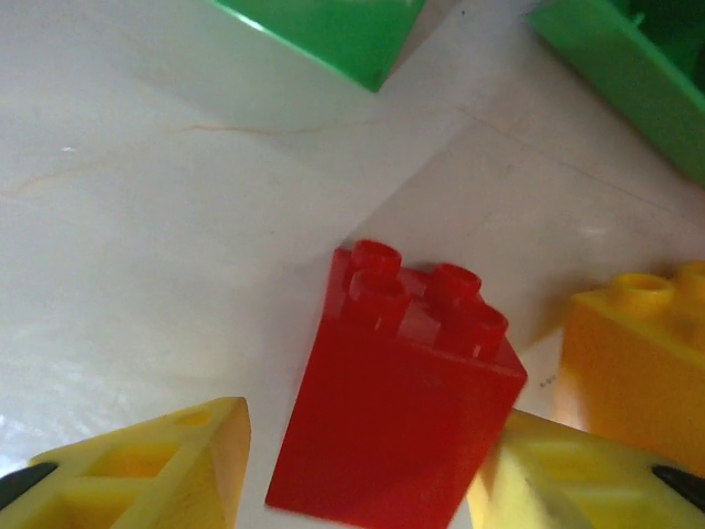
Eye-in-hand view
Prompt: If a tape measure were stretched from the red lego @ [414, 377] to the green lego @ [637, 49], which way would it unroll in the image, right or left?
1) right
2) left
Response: 1) right

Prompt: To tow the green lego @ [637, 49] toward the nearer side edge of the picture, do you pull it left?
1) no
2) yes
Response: 1) no

